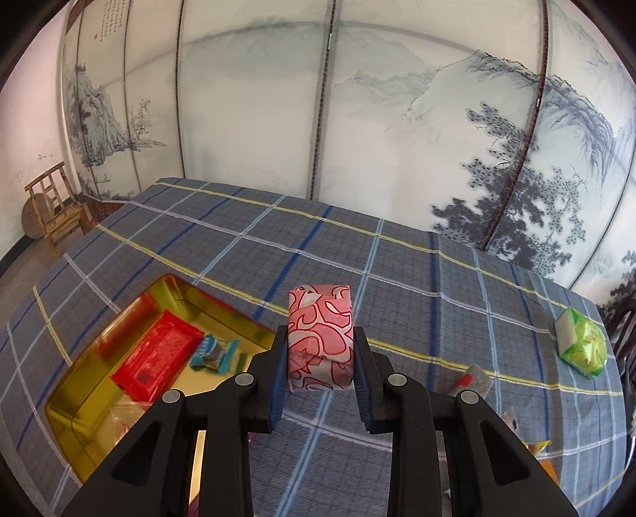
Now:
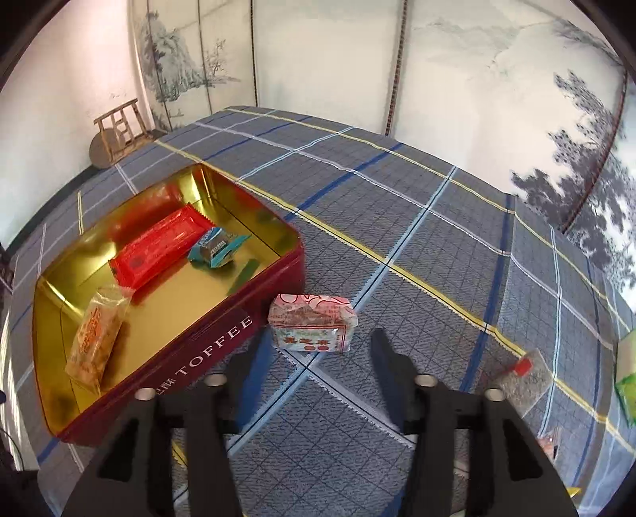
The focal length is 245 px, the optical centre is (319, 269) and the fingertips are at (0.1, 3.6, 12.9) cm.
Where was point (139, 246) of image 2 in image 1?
[138, 360]
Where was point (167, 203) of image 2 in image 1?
[147, 312]
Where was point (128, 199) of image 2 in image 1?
[110, 315]
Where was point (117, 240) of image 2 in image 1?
[108, 354]
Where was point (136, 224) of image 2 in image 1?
[123, 337]
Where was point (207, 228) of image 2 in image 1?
[198, 336]
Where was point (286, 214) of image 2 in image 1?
[256, 308]
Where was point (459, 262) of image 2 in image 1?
[401, 315]
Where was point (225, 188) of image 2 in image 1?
[193, 291]
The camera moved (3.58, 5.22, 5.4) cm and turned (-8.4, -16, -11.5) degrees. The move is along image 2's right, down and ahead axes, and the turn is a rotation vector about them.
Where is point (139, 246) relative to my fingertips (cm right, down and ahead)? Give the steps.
In image 1: (138, 360)
Lens distortion: too large to triangulate
Depth by eye ≈ 19.2 cm
Right of the camera ≈ -17.7 cm
Down from the camera ≈ -2.3 cm
From the fingertips = (right, down, depth) - fingertips = (-17.7, -2.3, 19.2) - (0.1, 3.6, 12.9) = (-17.8, -5.9, 6.3) cm
Between the fingers? no
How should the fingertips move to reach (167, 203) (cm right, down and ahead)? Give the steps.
In image 1: (147, 312)
Lens distortion: too large to triangulate
Depth by eye ≈ 22.6 cm
Right of the camera ≈ -16.7 cm
Down from the camera ≈ -7.3 cm
From the fingertips = (right, down, depth) - fingertips = (-16.7, -7.3, 22.6) - (0.1, 3.6, 12.9) = (-16.8, -10.9, 9.7) cm
Between the fingers? no
